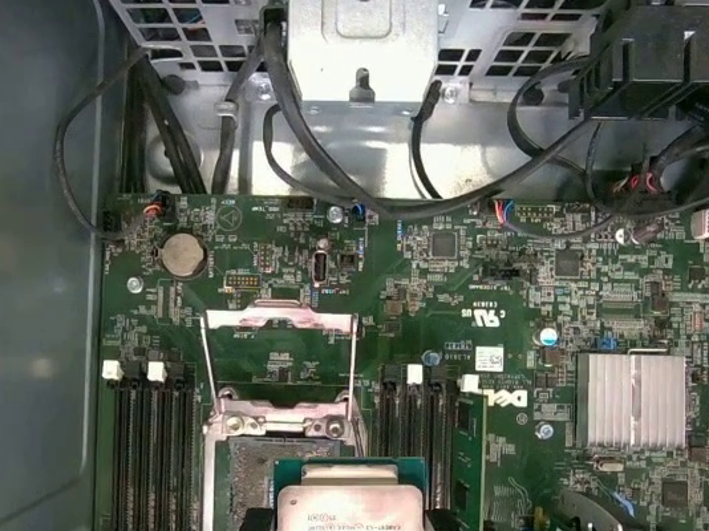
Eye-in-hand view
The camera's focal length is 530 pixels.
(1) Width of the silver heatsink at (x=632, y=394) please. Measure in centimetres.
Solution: 5 centimetres
